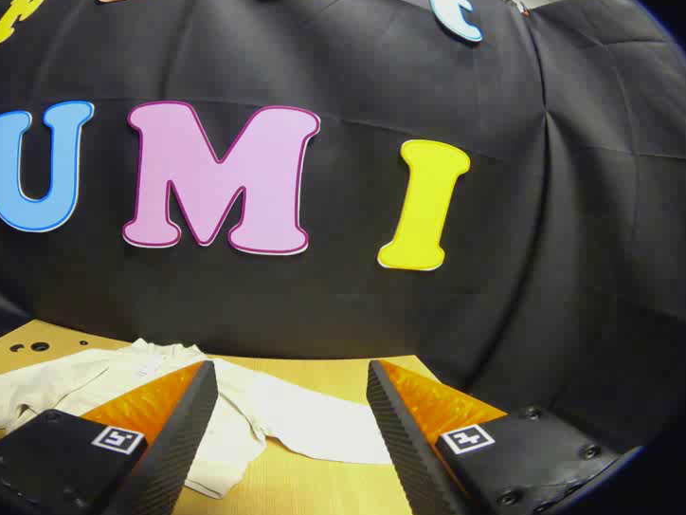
What's the 3D distance the point at [85, 239] to the point at [144, 45]? Give it in inches.
19.0 inches.

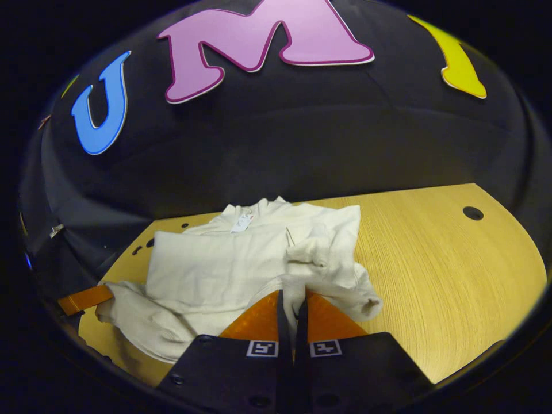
What's the 3D distance the point at [246, 189] to the point at [163, 144]? Give it in inches.
9.3 inches.

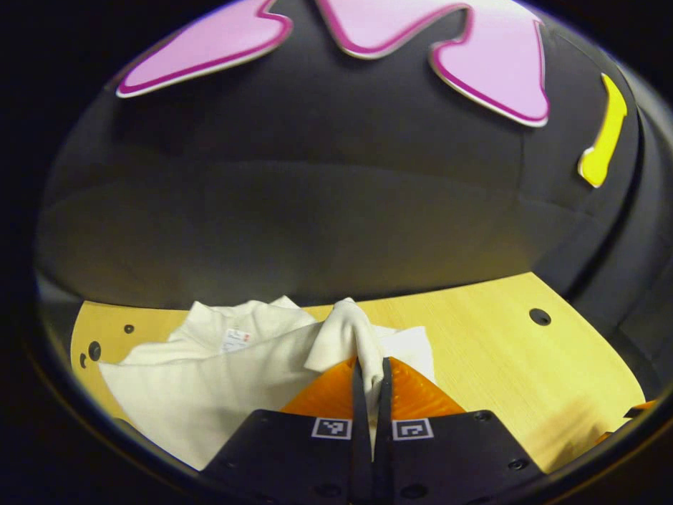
What's the 3D distance the point at [302, 114] to the point at [525, 405]? Give it in inches.
15.8 inches.

